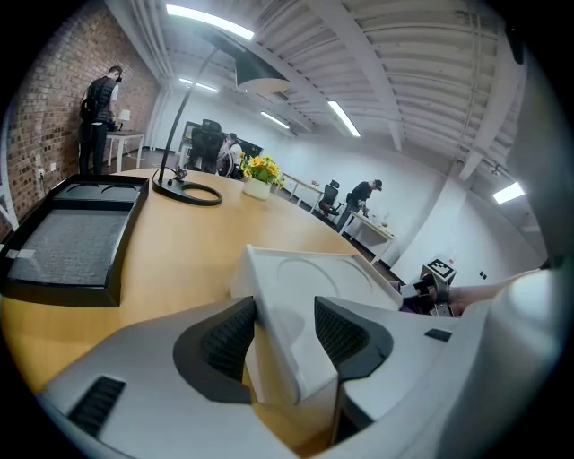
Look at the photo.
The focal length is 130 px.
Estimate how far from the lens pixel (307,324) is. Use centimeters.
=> Close to 10.5 centimeters.
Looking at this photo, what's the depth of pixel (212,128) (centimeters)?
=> I'd estimate 142.5 centimeters.
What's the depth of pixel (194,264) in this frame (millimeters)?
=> Roughly 179 millimeters.
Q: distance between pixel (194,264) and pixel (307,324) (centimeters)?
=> I'd say 17.7 centimeters.
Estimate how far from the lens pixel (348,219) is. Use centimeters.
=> It's roughly 285.1 centimeters from the lens.
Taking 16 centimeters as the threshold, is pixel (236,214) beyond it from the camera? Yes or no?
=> Yes.
